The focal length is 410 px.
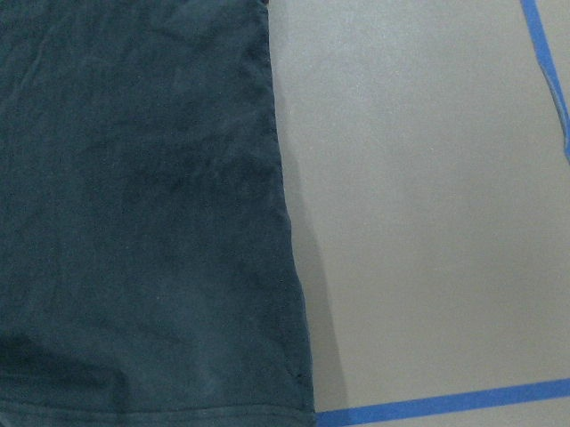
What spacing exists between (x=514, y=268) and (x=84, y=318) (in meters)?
0.28

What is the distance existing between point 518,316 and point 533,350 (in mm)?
21

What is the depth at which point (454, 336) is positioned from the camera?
0.824 ft

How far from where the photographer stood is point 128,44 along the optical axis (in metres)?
0.30

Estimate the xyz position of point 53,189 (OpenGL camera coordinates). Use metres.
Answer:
(-0.160, 0.016, -0.283)

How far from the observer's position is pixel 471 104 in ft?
0.91

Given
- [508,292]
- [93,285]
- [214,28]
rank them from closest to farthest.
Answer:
[508,292] < [93,285] < [214,28]

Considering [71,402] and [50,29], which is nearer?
[71,402]

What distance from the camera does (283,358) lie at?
0.25 meters

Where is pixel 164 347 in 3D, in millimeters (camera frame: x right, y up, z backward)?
(-78, -86, -263)

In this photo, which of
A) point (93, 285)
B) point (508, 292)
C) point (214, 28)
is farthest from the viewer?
point (214, 28)

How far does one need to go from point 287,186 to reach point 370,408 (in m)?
0.15

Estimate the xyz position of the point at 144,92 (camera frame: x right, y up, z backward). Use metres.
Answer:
(-0.102, 0.086, -0.297)

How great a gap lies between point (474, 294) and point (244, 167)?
0.547 ft

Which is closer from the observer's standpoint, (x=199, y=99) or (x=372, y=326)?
(x=372, y=326)

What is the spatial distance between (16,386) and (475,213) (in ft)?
1.04

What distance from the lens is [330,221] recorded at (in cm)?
27.2

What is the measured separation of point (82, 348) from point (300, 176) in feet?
0.60

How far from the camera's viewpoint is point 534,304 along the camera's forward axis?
25.0 cm

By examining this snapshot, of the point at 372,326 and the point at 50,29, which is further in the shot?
the point at 50,29

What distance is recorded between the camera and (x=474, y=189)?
0.27 meters

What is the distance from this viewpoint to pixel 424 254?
0.859 feet

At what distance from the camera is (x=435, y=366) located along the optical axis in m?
0.25
